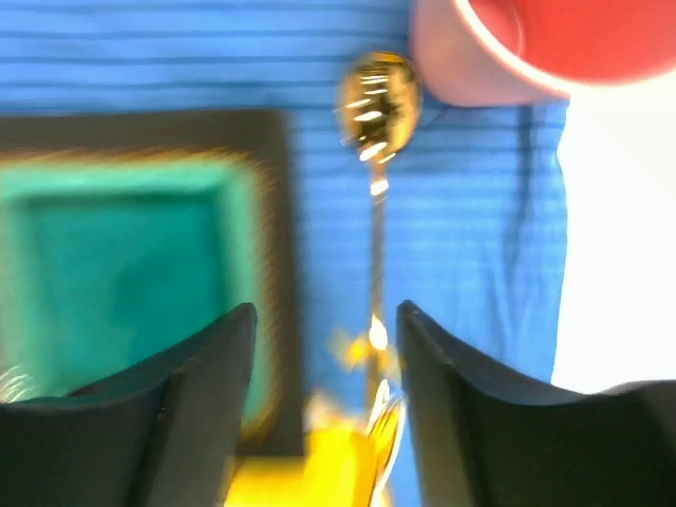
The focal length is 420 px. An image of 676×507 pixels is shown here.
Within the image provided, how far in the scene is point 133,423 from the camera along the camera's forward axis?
0.298 feet

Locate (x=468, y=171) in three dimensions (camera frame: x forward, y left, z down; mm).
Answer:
(234, -72, -48)

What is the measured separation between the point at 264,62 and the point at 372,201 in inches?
3.70

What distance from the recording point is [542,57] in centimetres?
19.9

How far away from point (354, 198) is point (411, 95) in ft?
0.206

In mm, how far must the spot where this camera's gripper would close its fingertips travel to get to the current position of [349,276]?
103

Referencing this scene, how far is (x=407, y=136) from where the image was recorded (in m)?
0.230

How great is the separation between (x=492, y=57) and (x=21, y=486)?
0.450 ft

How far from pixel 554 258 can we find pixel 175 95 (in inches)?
9.11

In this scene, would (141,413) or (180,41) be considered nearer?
(141,413)

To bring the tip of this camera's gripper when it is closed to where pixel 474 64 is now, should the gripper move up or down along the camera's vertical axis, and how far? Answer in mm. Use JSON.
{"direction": "up", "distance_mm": 81}

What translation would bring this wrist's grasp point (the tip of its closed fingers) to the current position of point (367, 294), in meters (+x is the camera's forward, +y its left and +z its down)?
(0.104, -0.022, 0.003)

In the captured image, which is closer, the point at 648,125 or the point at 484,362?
the point at 484,362

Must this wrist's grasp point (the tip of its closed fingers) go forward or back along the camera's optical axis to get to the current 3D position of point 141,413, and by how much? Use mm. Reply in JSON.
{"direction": "back", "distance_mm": 55}

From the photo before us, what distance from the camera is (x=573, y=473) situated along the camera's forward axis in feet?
0.207

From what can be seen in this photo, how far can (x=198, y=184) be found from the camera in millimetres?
231

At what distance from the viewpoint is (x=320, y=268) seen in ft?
0.827

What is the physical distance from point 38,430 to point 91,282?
0.212 m

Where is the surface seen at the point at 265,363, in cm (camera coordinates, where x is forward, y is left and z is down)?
(25.1, 4.5, 6.5)

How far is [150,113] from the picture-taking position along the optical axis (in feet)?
0.720

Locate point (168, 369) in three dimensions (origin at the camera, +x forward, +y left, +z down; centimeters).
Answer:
(10.9, 4.5, 2.9)

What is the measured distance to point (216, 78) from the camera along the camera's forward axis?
221 mm

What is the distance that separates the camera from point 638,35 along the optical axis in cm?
12.5

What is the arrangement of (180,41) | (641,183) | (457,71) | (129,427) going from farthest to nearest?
(641,183) → (180,41) → (457,71) → (129,427)

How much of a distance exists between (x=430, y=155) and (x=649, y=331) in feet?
0.580

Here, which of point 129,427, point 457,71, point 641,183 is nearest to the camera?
point 129,427
